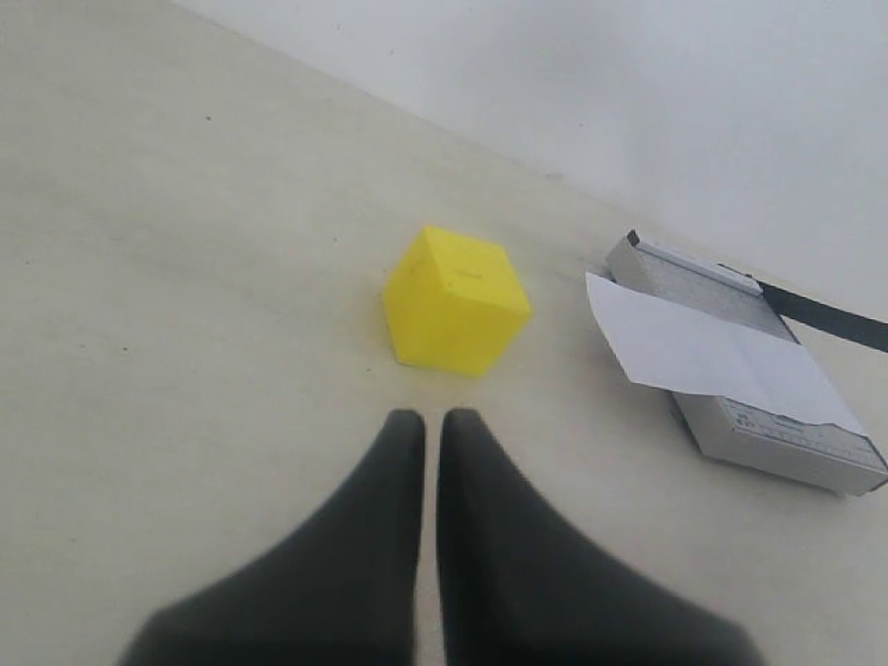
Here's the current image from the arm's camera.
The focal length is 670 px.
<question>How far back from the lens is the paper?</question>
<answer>505 millimeters</answer>
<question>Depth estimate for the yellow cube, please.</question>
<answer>366 millimeters</answer>
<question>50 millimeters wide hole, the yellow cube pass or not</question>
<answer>No</answer>
